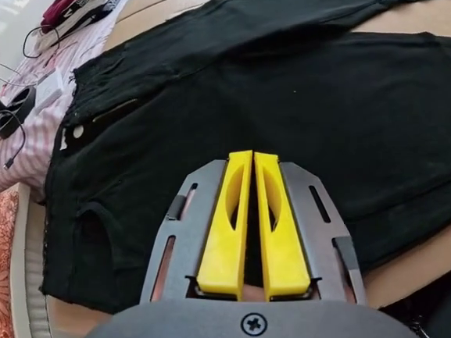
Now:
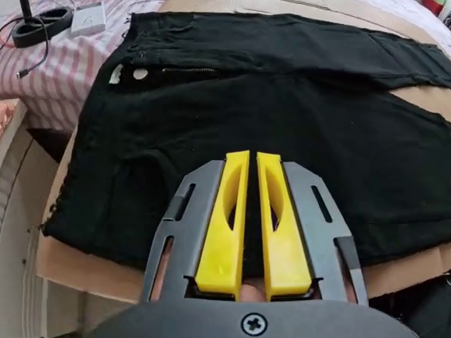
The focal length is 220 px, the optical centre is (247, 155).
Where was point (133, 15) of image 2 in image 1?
[74, 71]
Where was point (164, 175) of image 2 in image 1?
[105, 224]
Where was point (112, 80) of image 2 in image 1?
[62, 146]
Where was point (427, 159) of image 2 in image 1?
[422, 97]
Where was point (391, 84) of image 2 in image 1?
[351, 21]
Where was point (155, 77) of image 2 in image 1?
[91, 129]
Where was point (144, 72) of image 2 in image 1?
[81, 128]
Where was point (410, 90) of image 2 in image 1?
[382, 17]
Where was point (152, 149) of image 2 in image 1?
[93, 202]
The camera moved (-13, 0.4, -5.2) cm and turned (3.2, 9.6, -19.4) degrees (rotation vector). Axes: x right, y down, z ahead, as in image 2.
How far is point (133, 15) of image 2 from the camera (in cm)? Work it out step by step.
Match in image 1: (74, 71)
Lens distortion: too large to triangulate
Depth ≈ 41.8 cm
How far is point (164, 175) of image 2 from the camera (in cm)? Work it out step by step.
Match in image 1: (105, 224)
Lens distortion: too large to triangulate
Depth ≈ 23.9 cm
